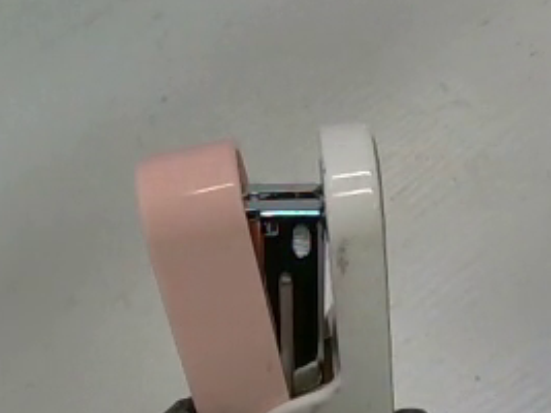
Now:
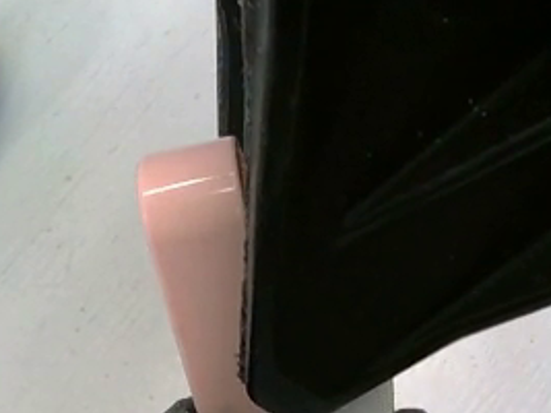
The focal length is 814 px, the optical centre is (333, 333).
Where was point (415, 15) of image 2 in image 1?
out of view
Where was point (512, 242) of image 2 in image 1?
moved
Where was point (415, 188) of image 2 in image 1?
moved
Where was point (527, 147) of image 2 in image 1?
moved
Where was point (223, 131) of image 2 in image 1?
moved
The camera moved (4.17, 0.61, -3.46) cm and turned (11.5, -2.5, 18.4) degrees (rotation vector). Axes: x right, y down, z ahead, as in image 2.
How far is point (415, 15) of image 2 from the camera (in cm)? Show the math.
Same point in image 1: out of view, so can't triangulate
Depth ≈ 7.9 cm
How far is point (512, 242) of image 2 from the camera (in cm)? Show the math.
Same point in image 1: it moved, so can't triangulate
Depth ≈ 10.1 cm
